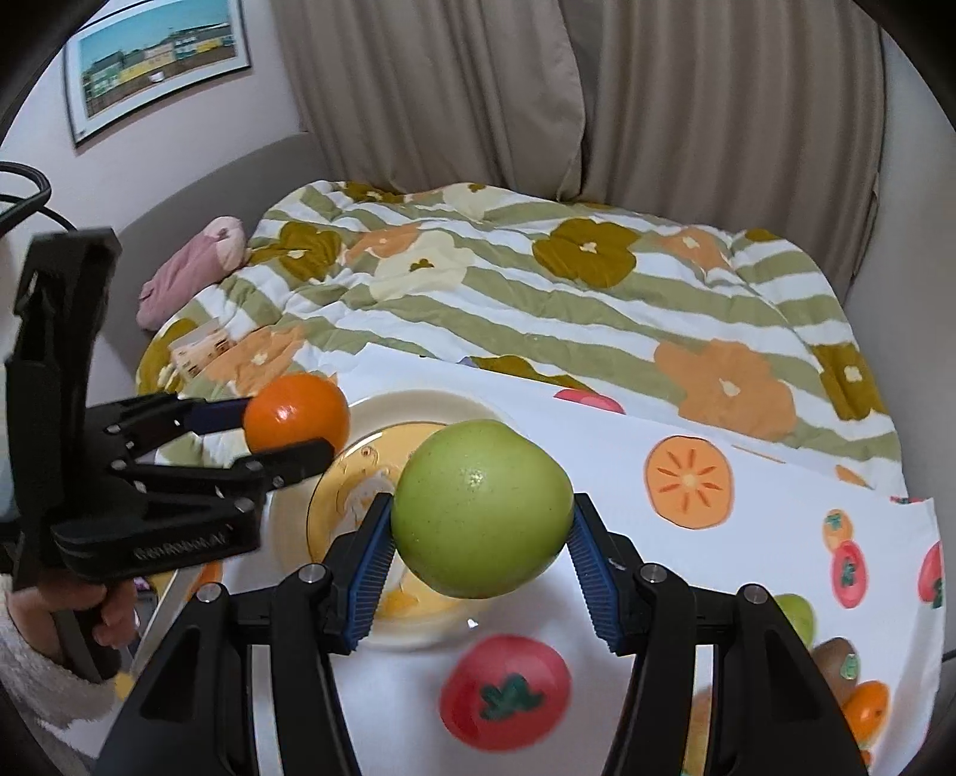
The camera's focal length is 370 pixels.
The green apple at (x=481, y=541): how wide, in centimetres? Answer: 5.0 centimetres
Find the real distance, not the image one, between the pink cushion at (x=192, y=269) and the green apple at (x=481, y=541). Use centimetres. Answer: 105.7 centimetres
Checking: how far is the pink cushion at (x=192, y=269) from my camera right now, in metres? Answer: 0.700 metres
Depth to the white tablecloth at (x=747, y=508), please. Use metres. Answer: 0.226 metres
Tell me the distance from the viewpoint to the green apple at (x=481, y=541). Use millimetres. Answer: 88 millimetres
